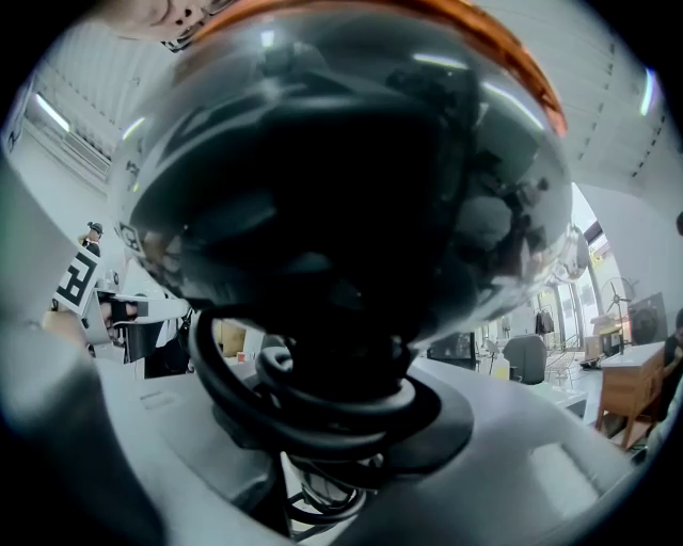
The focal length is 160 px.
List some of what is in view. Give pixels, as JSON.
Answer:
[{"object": "hair dryer", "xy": [342, 192]}]

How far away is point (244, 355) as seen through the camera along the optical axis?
1268 mm
